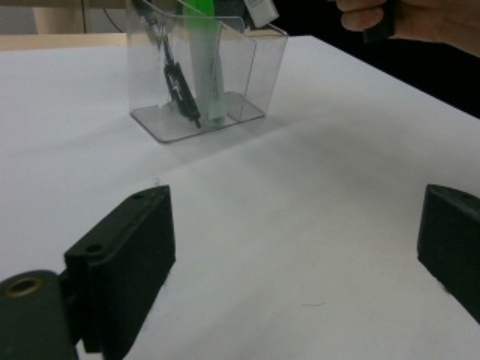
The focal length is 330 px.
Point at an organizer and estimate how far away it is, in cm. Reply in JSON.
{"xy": [204, 60], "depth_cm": 24.4}
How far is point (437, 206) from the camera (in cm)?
9.3
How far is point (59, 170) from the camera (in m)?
0.217
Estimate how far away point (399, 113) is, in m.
0.452
